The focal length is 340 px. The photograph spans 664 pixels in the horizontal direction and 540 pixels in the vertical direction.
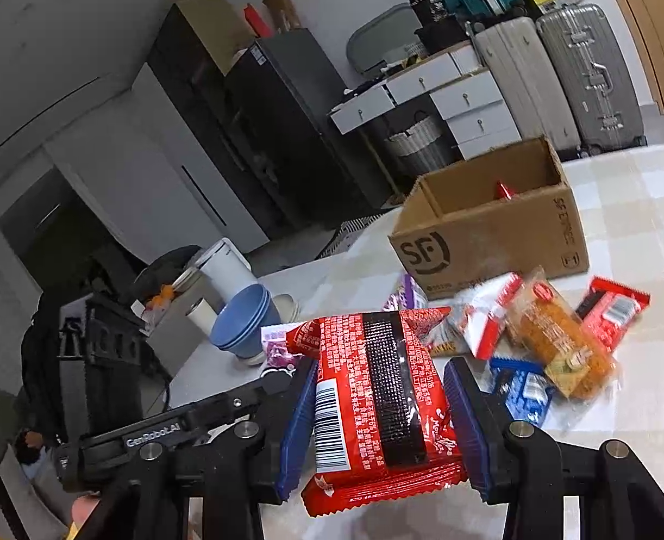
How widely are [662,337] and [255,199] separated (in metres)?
3.383

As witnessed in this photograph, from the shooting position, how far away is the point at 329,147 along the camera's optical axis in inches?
96.05

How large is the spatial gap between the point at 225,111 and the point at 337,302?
9.071ft

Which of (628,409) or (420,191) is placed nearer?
(628,409)

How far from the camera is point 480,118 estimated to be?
72.46 inches

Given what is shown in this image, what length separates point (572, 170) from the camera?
0.459 meters

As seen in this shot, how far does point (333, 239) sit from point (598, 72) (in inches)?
89.72

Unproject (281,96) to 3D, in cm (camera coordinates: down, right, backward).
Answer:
(-132.6, -42.5, -231.4)

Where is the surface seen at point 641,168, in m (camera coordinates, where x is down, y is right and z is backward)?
(-0.172, 0.477, -0.337)

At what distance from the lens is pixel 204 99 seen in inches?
106.62

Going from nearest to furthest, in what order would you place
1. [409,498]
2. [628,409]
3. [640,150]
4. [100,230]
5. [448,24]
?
1. [628,409]
2. [409,498]
3. [640,150]
4. [448,24]
5. [100,230]

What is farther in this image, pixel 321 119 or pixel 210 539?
pixel 321 119

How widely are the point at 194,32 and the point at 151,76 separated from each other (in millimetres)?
921

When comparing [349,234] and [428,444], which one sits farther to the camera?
[349,234]

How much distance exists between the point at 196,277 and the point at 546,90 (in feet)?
6.973

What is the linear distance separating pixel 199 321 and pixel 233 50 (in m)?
2.534

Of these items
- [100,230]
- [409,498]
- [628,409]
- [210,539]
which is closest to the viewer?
[210,539]

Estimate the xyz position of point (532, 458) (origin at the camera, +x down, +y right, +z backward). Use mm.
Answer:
(43, 44, -57)

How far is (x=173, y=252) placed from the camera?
2216mm

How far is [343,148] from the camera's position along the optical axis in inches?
98.86

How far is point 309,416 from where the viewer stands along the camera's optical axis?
3.86 inches

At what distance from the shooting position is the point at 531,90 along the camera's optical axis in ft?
4.928

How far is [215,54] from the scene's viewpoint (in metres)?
2.339
